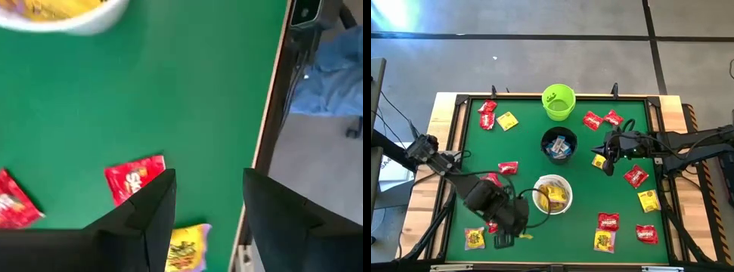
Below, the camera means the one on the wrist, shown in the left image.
Query: Which is nearer the fingertip pads, the yellow wrapped packet near (187, 247) or the red shiny wrapped packet near (133, 177)? Use a full sentence.
Result: Of the yellow wrapped packet near (187, 247) and the red shiny wrapped packet near (133, 177), the manipulator's fingertips sit nearer to the red shiny wrapped packet.
